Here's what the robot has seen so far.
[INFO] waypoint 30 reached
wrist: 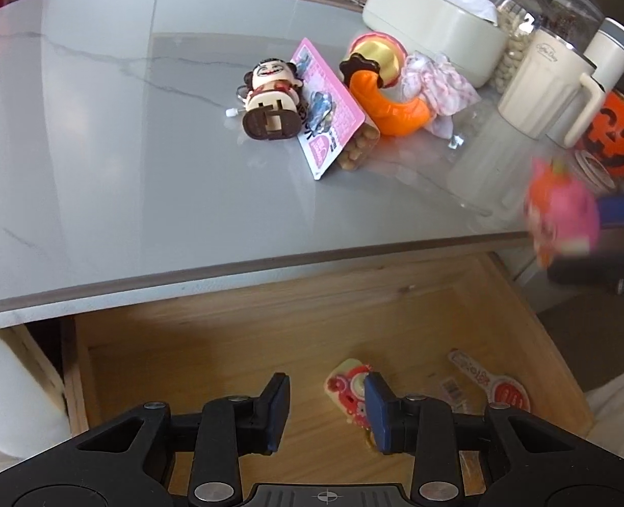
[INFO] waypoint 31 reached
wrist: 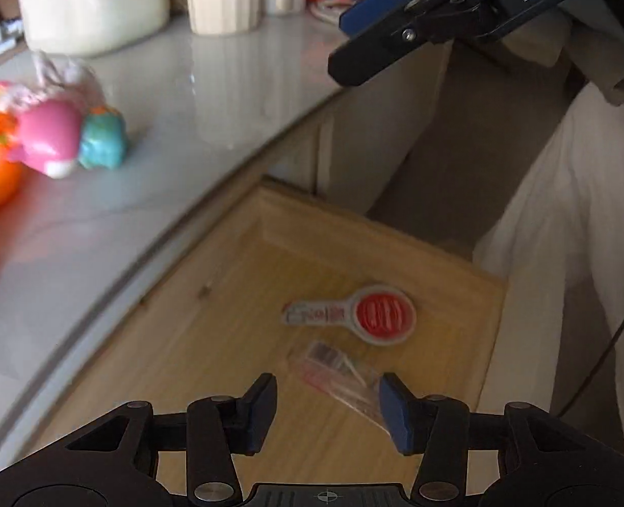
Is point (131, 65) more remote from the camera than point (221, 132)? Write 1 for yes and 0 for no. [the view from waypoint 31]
1
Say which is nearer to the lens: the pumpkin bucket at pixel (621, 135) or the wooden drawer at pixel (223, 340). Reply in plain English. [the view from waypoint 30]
Checking the pumpkin bucket at pixel (621, 135) against the wooden drawer at pixel (223, 340), the one with less depth is the wooden drawer.
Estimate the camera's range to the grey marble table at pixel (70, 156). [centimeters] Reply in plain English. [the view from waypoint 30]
Looking through the camera, the grey marble table at pixel (70, 156) is about 16.0 cm away.
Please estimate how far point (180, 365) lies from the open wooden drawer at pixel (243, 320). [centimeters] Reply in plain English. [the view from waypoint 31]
The real-world distance between point (180, 365) and the open wooden drawer at pixel (243, 320) is approximately 6.5 cm.
